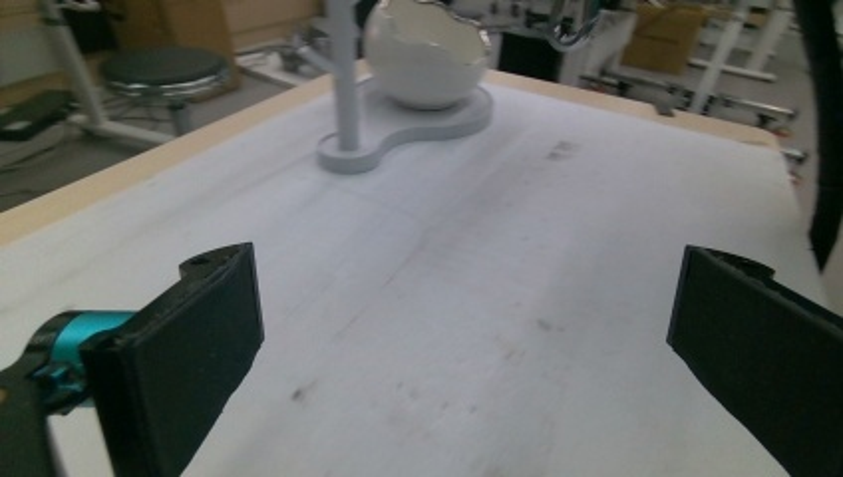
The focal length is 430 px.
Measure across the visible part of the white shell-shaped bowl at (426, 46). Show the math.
Actual span ≈ 13.0 cm
Edges: (366, 54), (488, 54)
Span in the image = 488 − 366 = 122 px
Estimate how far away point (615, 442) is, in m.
0.202
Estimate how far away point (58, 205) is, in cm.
35.1
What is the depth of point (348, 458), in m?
0.189
